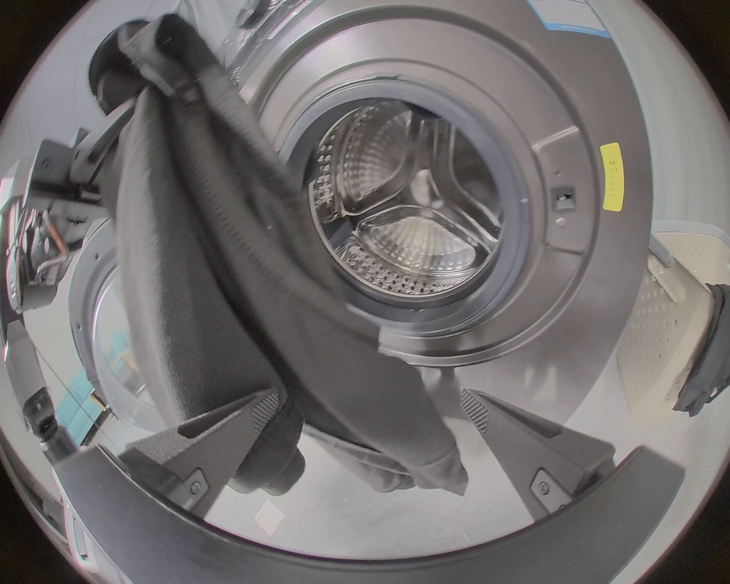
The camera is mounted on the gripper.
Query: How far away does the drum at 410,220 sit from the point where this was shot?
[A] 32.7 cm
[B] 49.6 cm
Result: B
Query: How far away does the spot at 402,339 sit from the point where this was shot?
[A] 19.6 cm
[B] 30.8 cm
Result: B
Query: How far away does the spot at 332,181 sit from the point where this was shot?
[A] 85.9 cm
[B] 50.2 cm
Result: B
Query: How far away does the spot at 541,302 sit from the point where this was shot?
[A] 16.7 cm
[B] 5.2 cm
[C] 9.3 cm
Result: A
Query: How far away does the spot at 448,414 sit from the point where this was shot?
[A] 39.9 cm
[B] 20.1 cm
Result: A
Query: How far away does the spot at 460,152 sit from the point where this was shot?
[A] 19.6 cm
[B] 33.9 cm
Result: B
